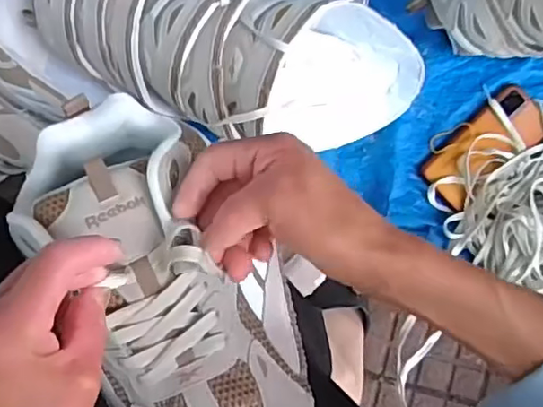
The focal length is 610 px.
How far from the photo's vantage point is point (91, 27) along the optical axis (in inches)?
23.82

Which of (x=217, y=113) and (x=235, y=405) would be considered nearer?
(x=235, y=405)

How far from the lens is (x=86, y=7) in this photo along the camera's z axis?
23.72 inches

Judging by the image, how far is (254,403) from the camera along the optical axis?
32.6 cm

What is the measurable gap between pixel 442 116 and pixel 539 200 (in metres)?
0.148

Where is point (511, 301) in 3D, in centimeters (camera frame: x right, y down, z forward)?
(11.1, 4.6, 28.7)

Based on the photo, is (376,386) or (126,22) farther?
(376,386)

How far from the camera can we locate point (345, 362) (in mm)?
622

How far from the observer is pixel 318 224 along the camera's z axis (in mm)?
286

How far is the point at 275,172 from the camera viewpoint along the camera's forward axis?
29.5 centimetres

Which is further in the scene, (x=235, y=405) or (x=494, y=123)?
(x=494, y=123)

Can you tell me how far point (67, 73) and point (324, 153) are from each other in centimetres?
31.5

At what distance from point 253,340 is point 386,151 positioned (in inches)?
17.40

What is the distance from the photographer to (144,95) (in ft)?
2.039

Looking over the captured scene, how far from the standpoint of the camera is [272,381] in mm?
341

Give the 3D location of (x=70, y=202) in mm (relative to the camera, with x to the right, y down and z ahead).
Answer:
(-110, -1, 327)

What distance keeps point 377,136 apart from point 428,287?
46.8 cm

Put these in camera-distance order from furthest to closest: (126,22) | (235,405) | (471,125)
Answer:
1. (471,125)
2. (126,22)
3. (235,405)

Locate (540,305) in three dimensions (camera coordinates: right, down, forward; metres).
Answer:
(0.125, 0.047, 0.288)

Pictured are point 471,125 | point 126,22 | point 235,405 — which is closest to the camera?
point 235,405

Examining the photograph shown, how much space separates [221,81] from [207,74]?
0.023 m

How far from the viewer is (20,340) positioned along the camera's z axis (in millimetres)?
231

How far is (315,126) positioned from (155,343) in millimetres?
449
